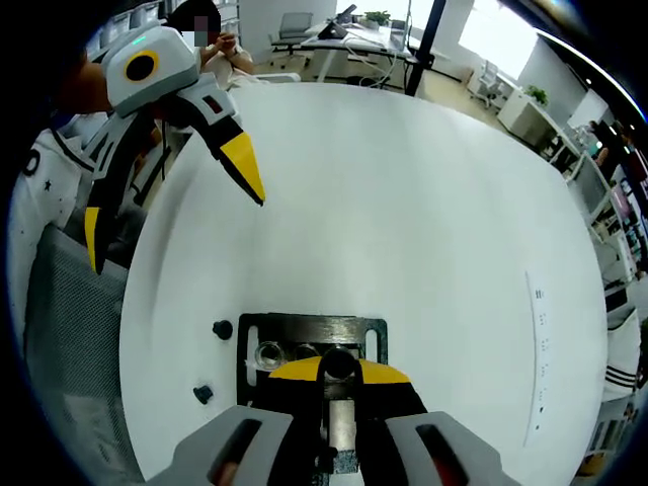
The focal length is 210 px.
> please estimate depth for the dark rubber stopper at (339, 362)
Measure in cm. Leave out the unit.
11.6
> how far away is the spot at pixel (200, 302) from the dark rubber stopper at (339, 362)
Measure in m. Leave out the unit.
0.160
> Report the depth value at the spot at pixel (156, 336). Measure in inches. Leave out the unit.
6.6
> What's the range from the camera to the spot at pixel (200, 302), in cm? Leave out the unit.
19.0
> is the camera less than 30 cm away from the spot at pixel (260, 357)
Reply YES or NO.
YES.
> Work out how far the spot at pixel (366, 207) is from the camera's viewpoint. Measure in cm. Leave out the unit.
25.0
